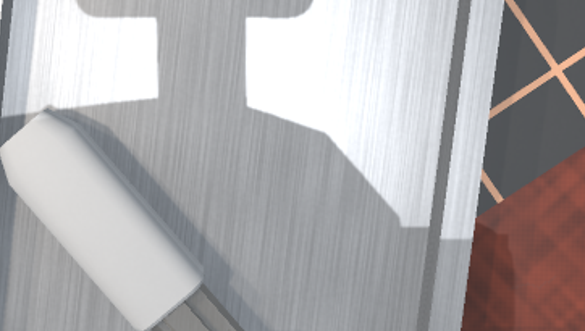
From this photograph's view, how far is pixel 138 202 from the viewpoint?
185 millimetres

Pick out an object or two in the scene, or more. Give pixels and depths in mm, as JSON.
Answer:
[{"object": "tray", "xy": [251, 144], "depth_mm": 195}, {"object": "plug", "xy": [122, 244], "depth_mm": 183}]

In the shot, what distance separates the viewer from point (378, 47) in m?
0.195

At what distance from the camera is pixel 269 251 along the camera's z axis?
198mm

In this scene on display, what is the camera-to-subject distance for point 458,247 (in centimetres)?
19.1

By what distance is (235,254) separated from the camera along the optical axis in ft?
0.650

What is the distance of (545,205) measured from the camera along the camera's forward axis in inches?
8.08
